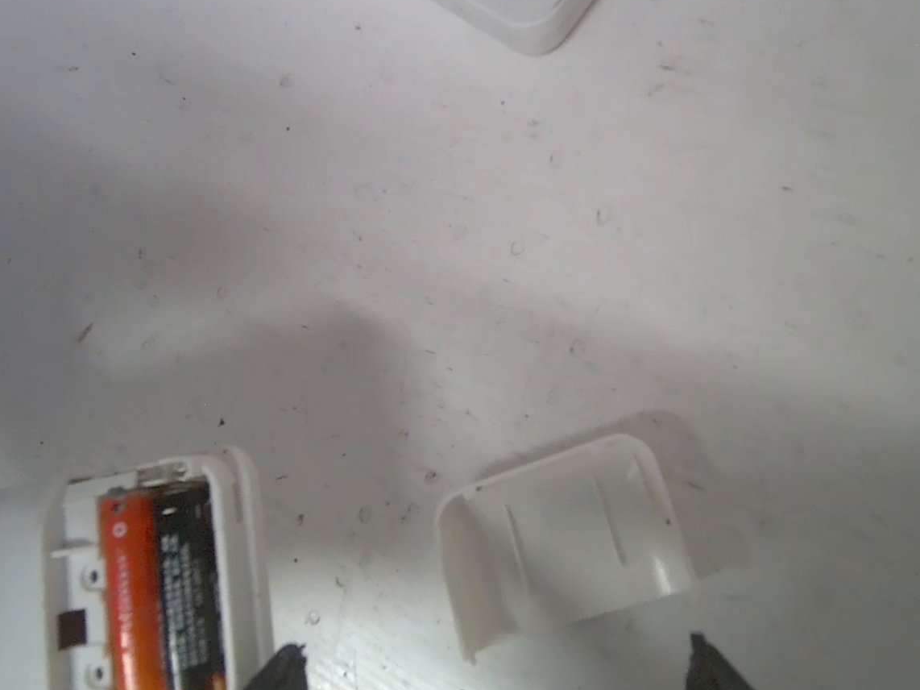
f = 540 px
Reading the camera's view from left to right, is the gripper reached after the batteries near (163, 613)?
Yes.
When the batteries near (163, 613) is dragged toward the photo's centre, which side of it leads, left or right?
Right.
